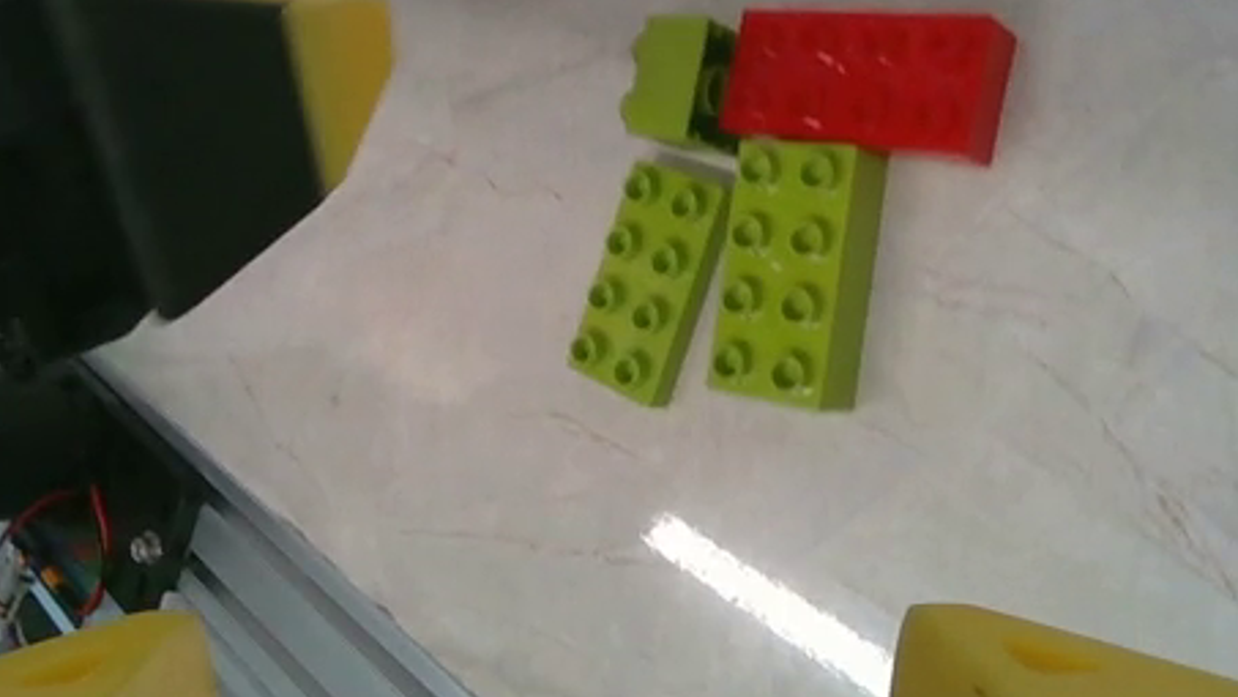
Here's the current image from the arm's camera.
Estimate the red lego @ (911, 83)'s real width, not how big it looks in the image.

Approx. 3.0 cm.

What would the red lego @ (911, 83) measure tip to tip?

Approx. 6.4 cm.

